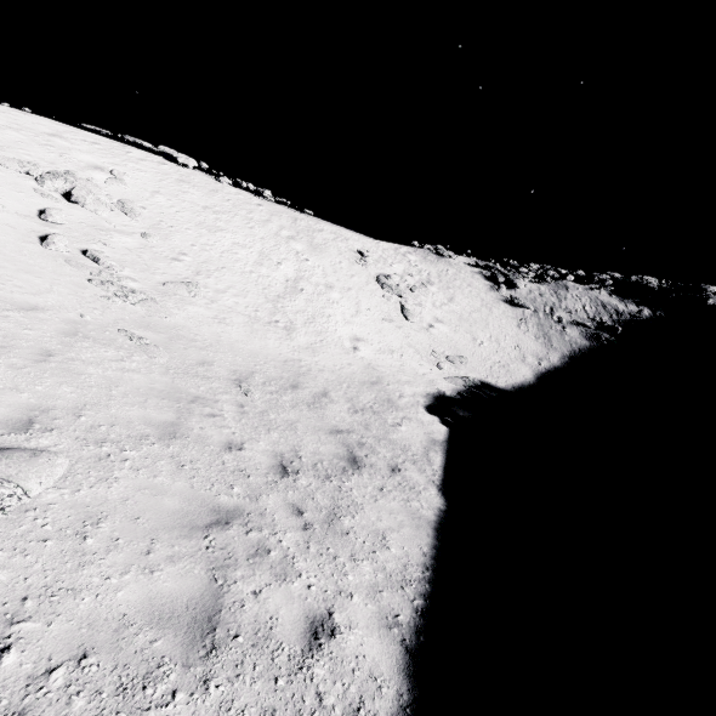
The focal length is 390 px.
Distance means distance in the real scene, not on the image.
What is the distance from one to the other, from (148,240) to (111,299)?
23.5 ft

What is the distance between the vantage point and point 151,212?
64.1 ft

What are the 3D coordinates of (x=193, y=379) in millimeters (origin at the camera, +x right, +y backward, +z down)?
(-4295, -10059, 539)

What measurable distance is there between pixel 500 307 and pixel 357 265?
12632mm

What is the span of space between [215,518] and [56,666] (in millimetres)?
2476

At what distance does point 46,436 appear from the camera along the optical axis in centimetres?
549

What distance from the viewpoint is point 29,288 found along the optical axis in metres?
9.74

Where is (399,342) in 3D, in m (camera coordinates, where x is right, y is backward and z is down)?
(2.46, -22.93, -0.93)

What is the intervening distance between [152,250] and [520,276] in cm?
3297

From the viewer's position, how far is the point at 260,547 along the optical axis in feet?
16.6

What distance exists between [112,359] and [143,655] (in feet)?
24.3

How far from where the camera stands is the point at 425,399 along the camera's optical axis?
16.8 meters

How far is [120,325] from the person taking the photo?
34.5ft

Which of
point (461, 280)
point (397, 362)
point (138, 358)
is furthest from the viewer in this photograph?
point (461, 280)

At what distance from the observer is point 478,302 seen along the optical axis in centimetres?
3260

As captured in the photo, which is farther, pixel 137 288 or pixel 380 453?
pixel 137 288

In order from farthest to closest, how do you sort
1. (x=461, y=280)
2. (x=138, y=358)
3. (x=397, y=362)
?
(x=461, y=280) > (x=397, y=362) > (x=138, y=358)

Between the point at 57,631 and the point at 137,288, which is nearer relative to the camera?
the point at 57,631

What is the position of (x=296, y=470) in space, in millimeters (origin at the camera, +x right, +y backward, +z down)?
(-1238, -7882, 2250)

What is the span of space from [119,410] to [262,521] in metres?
3.55

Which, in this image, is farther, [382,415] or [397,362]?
[397,362]

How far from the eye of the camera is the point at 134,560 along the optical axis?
4.04 metres

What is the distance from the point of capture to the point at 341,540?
19.7 ft
